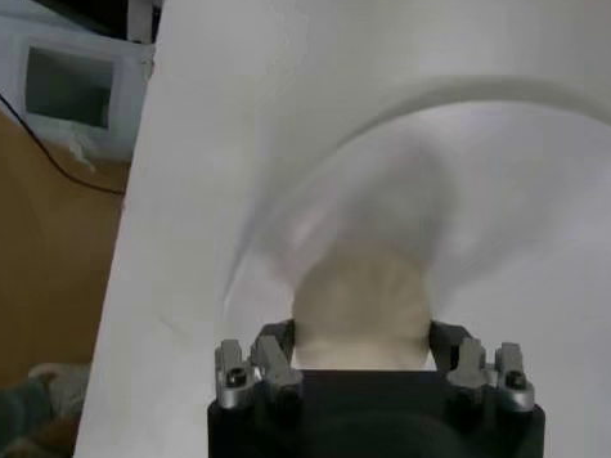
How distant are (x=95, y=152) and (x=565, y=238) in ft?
2.805

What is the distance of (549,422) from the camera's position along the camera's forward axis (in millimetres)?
249

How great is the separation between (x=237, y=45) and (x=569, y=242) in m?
0.241

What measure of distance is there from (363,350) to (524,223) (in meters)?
0.125

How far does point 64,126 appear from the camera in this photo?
2.746 feet

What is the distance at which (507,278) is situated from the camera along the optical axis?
250 millimetres

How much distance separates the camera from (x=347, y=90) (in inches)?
10.41

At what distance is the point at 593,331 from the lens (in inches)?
9.57

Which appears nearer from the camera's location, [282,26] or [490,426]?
[490,426]

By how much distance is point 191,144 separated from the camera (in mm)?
278

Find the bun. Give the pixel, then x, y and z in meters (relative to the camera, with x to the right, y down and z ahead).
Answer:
(362, 309), at (0.030, 0.043, 0.221)

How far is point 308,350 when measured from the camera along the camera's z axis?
22.2 centimetres

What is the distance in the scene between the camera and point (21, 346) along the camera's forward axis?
1065 millimetres

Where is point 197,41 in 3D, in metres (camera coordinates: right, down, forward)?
(-0.069, -0.120, 0.277)

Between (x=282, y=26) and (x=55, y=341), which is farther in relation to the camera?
(x=55, y=341)

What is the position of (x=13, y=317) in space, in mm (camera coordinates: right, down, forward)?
(-696, 211, 1064)

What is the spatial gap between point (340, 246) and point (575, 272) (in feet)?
0.476

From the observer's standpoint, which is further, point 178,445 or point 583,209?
point 178,445
